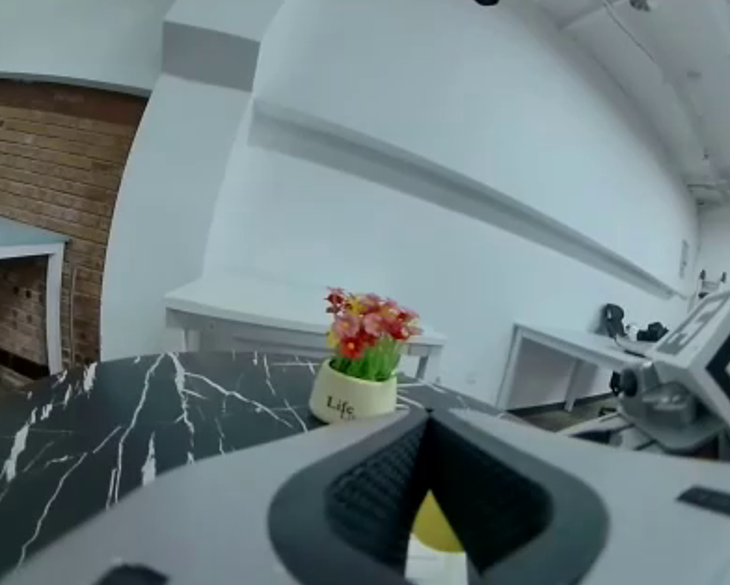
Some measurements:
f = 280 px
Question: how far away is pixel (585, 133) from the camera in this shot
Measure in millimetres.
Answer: Roughly 1422 mm.

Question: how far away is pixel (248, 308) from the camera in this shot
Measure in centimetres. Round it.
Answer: About 73 cm.

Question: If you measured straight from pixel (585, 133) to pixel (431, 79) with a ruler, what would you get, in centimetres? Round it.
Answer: They're about 130 cm apart.

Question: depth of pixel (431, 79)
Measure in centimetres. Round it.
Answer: Roughly 113 cm.

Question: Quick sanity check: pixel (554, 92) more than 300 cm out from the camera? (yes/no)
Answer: No

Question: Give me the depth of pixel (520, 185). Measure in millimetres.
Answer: I'd estimate 1346 mm.

